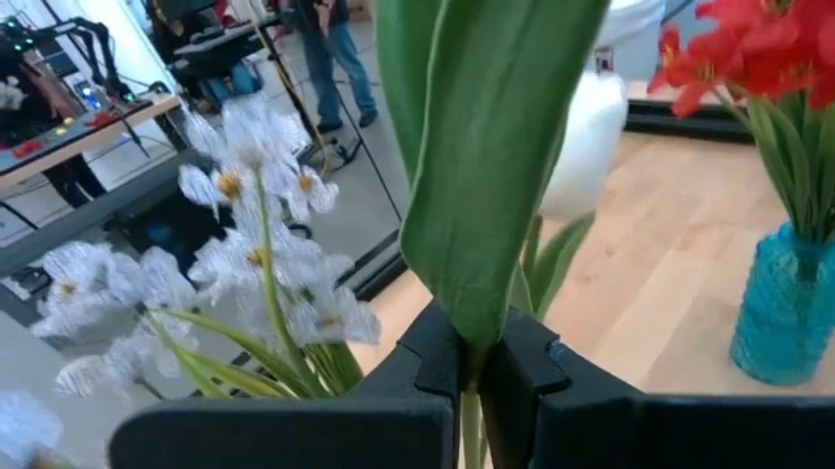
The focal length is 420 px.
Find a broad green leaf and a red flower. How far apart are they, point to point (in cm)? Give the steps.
Broad green leaf: at (512, 46), depth ≈ 6.3 cm
Red flower: at (709, 63), depth ≈ 18.3 cm
Gap across the image ≈ 12.3 cm
Depth gap = 18.3 - 6.3 = 12.0 cm
Distance = √(gap across the image² + depth gap²) = √(12.3² + 12.0²) = 17.2 cm
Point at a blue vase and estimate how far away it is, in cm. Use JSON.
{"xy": [787, 312], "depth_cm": 28.7}
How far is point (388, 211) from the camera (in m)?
2.33
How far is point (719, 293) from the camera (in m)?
0.40
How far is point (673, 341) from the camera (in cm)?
37.6
